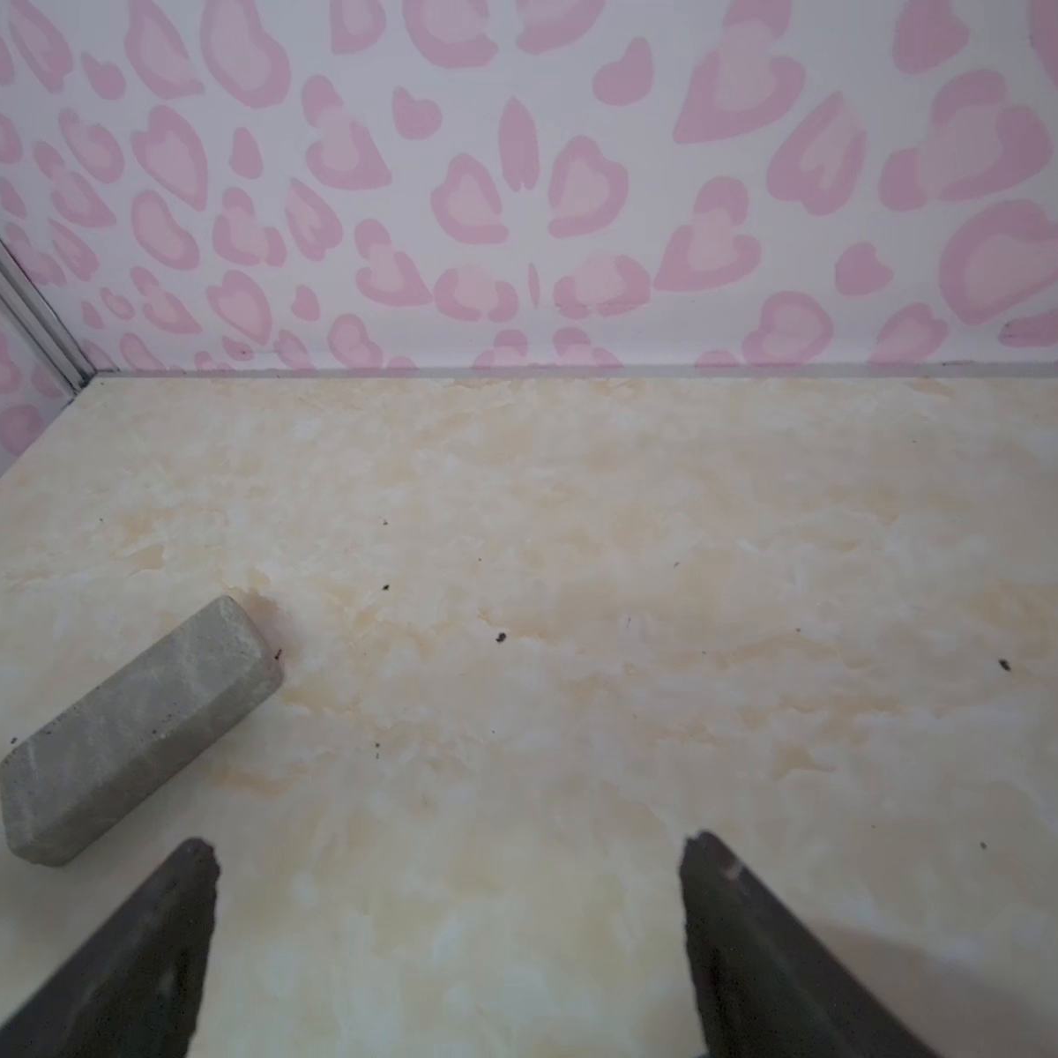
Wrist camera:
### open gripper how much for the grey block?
It's about 71 mm across.

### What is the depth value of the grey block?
The depth is 332 mm.

